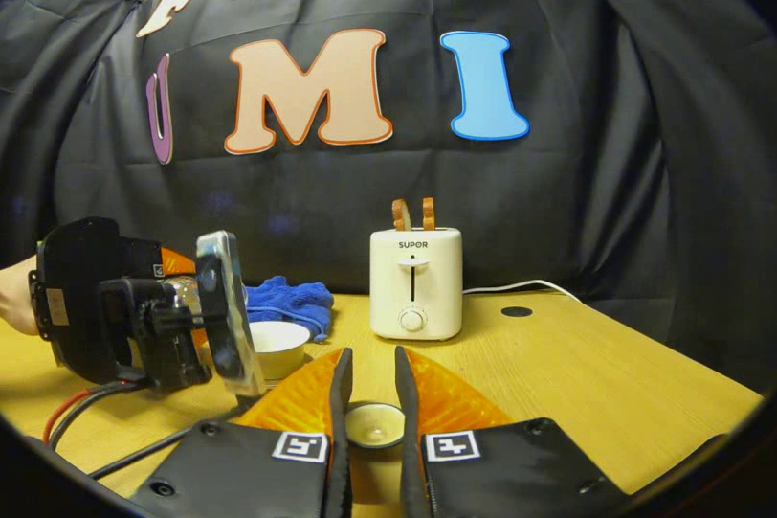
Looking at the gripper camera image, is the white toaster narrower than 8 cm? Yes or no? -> no
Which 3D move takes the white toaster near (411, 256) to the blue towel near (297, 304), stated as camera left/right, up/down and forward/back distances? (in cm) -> left: 16.5 cm, down: 9.1 cm, forward: 4.6 cm
